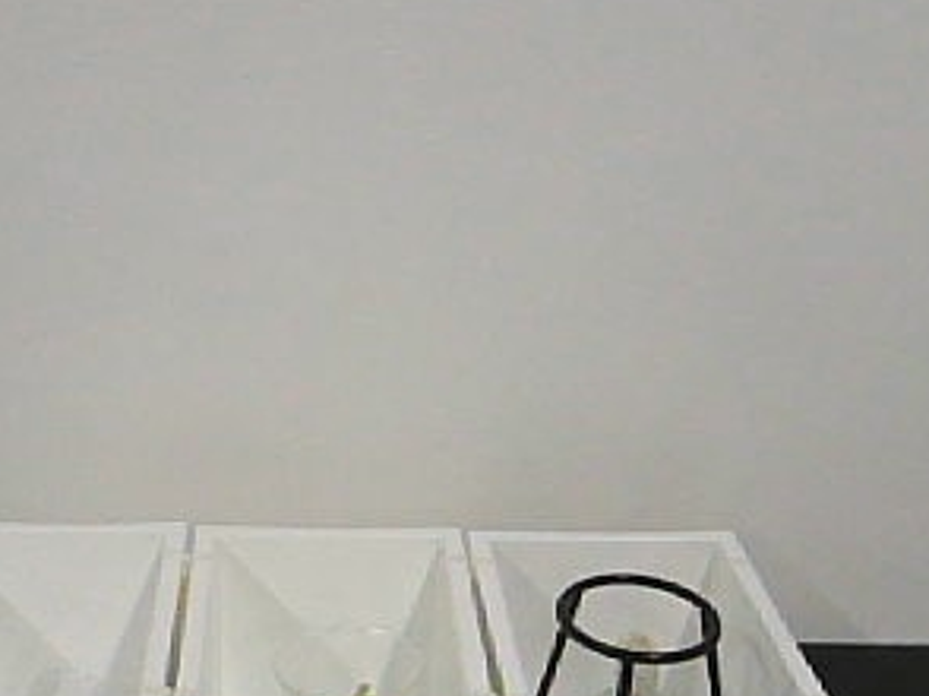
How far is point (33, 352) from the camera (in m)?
0.920
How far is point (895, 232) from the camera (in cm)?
89.4
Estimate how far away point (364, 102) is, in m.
0.860
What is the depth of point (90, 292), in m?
0.906
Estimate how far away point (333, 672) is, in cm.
91.9
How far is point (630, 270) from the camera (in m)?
0.893
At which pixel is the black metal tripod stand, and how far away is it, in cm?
(567, 634), 89.9 cm
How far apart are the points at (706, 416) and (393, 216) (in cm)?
22.5
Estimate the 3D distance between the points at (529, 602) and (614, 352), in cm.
15.6
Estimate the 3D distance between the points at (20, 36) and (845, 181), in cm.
46.8
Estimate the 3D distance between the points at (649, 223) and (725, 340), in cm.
8.6
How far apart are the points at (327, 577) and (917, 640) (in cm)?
39.6
